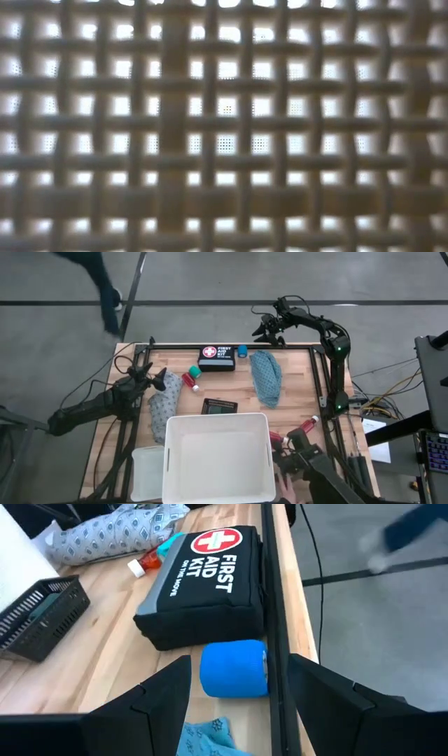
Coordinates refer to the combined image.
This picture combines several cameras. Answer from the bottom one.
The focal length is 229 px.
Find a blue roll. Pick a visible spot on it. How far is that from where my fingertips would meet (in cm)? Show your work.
Where the fingertips would meet: at (245, 667), depth ≈ 10.9 cm
Blue roll: at (235, 669), depth ≈ 18.3 cm
Ahead = object depth - fingertip depth = 18.3 - 10.9 = 7.4 cm
Right of the fingertips ≈ -0.1 cm
Down from the fingertips ≈ 1.4 cm
Straight-line distance = √(ahead² + right² + down²) = √(7.4² + (-0.1)² + 1.4²) = 7.5 cm
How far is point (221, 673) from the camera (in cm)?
18.6
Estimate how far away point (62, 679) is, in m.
0.298
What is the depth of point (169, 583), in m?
0.247
